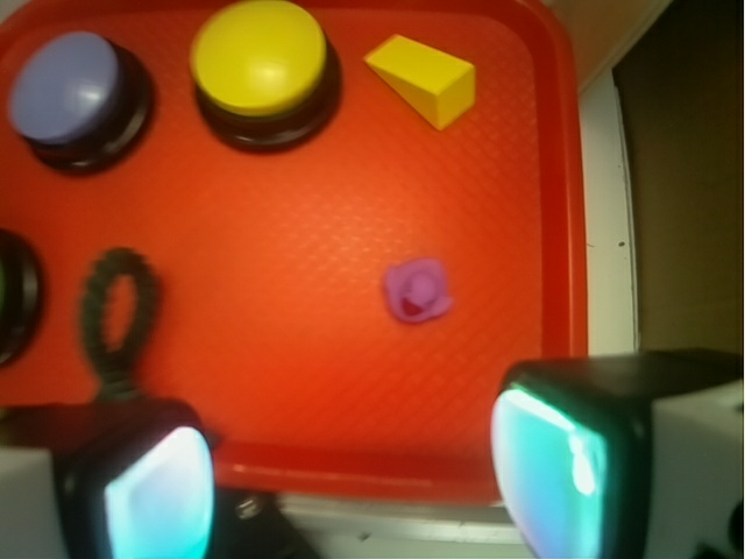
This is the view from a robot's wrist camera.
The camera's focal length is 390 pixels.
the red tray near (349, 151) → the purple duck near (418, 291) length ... 10.3 cm.
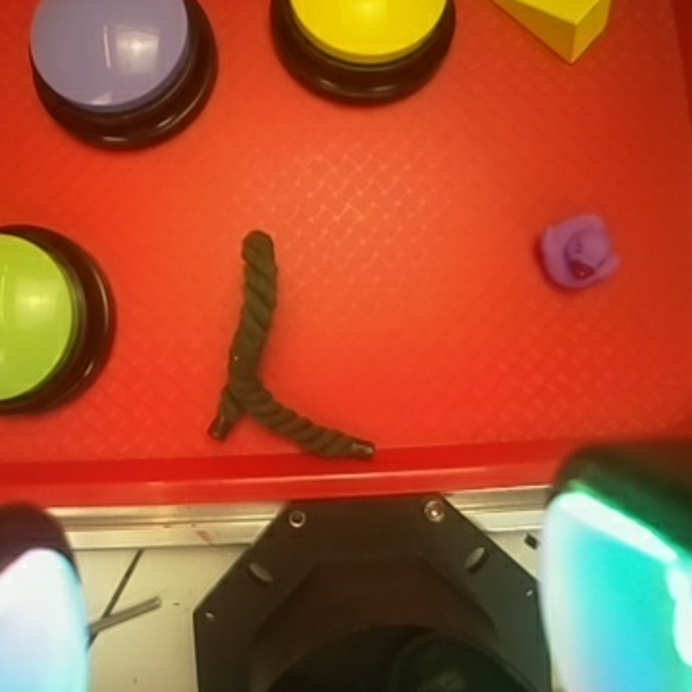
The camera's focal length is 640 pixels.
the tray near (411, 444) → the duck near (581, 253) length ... 12.6 cm.
